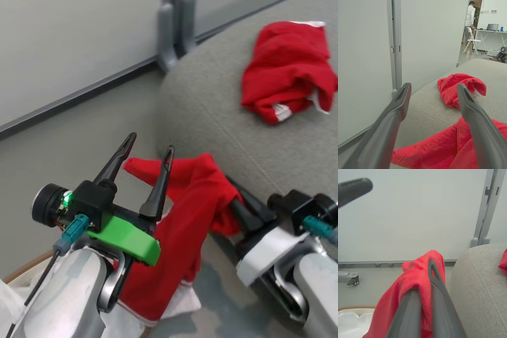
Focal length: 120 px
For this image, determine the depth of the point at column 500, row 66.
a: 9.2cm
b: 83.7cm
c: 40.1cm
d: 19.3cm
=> b
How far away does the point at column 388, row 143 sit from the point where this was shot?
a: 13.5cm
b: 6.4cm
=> b
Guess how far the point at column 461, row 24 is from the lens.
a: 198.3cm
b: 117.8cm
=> b
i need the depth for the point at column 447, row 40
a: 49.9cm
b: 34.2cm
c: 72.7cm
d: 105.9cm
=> d
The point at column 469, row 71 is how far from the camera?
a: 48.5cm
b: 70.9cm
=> b
